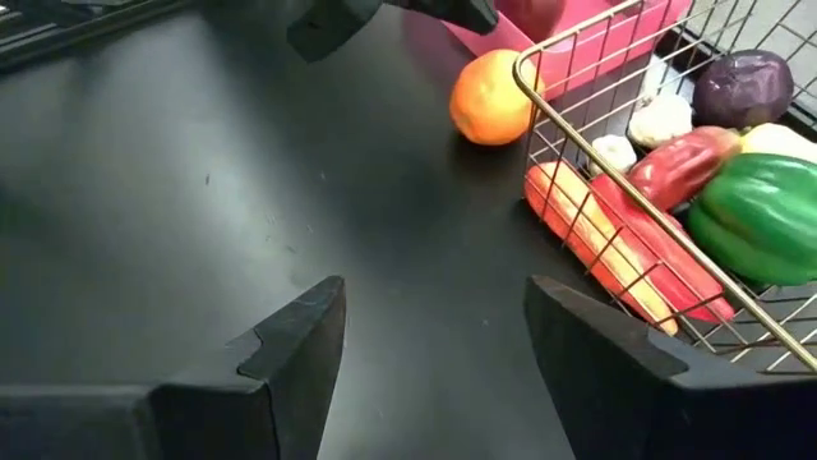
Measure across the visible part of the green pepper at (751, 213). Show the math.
Real size ≈ 8.0 cm
Opposite edges: (751, 155), (751, 279)
Apparent size = 279 - 155 = 124 px
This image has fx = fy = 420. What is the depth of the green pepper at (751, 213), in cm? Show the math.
Depth = focal length × real size / apparent size = 420 × 8.0 / 124 = 27.1 cm
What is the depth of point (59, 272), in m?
0.314
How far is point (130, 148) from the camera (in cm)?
37.1
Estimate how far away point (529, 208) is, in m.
0.333
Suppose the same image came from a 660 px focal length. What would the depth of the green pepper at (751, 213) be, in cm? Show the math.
Depth = focal length × real size / apparent size = 660 × 8.0 / 124 = 42.6 cm
